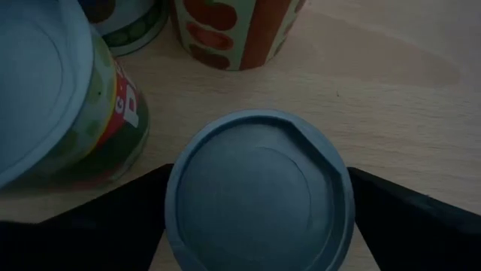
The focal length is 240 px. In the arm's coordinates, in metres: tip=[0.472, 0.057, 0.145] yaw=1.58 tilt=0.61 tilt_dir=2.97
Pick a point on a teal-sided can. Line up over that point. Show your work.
Teal-sided can: at (259, 195)
Spot straight below the gripper: (264, 180)
Offset right in the picture ~ -0.006 m
Offset up in the picture ~ -0.007 m
Picture right, in the arm's axes = (cos(yaw), sin(yaw)) = (cos(1.58), sin(1.58)) = (-0.009, 1.000)
Picture up, in the arm's axes = (-sin(yaw), cos(yaw)) = (-1.000, -0.009)
Move = offset right * picture right + offset up * picture up = -0.006 * (-0.009, 1.000) + (-0.007) * (-1.000, -0.009) = (0.007, -0.006) m
Target = tip + move = (0.472, 0.057) + (0.007, -0.006) = (0.479, 0.051) m
Length of the move = sqrt(0.007**2 + (-0.006)**2) = 0.009 m
Already lined up (within 0.02 m)? 0.009 < 0.02, so yes
